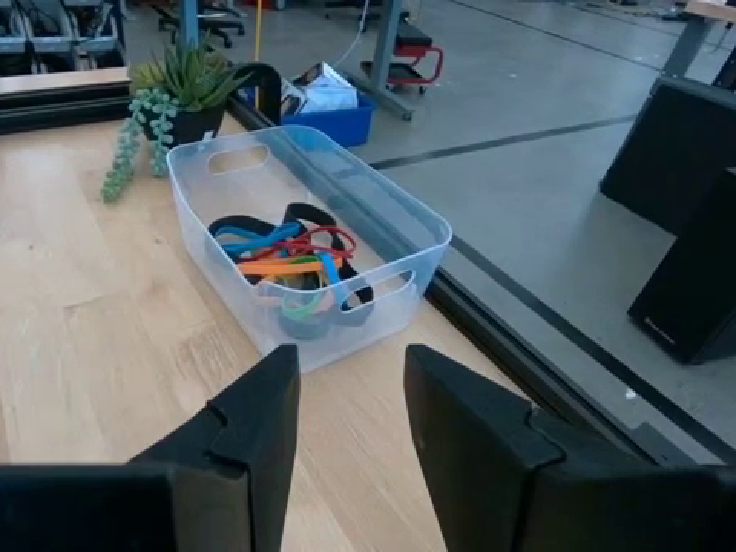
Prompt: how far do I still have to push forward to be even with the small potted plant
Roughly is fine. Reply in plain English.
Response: Along where the gripper points, the separation between its tips and the small potted plant is 43 centimeters.

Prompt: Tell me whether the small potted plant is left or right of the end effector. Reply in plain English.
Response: Measured against the claw, the small potted plant lies left.

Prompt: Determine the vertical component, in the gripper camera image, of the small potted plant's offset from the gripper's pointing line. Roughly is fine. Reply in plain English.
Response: Seen from the wrist camera, the small potted plant sits off the gripper axis vertically, at 6 centimeters up.

